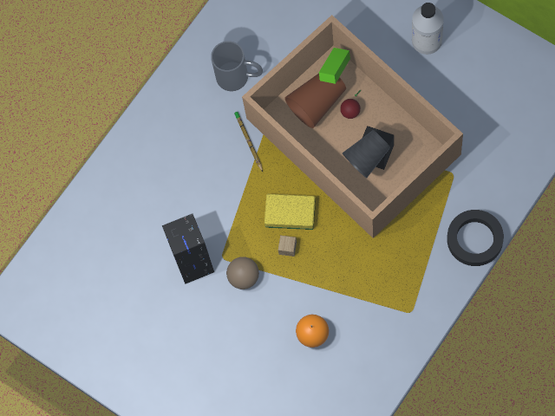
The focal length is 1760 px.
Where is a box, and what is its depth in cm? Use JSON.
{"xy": [188, 248], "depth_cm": 343.4}
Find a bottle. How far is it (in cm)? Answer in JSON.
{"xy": [427, 29], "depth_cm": 364.7}
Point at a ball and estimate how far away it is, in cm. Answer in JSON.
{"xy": [350, 108], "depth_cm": 367.6}
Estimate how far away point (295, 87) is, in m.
3.74
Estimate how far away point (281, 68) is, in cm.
363.4
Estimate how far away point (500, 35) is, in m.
3.76
